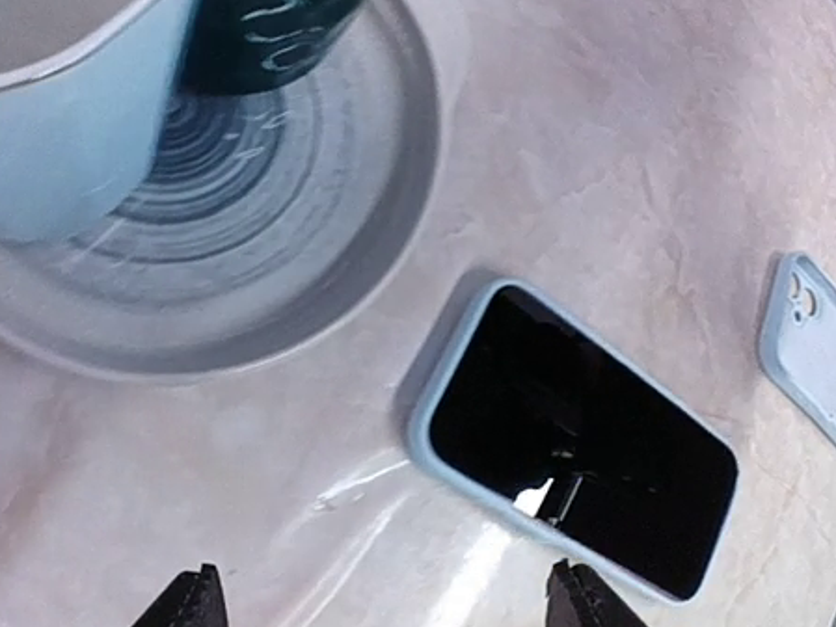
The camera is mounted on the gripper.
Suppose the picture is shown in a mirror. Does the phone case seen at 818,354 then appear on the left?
yes

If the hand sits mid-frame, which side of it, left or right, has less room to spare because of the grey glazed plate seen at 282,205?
left

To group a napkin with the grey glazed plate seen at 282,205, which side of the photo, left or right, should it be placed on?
left

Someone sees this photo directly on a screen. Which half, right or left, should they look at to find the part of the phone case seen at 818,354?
right

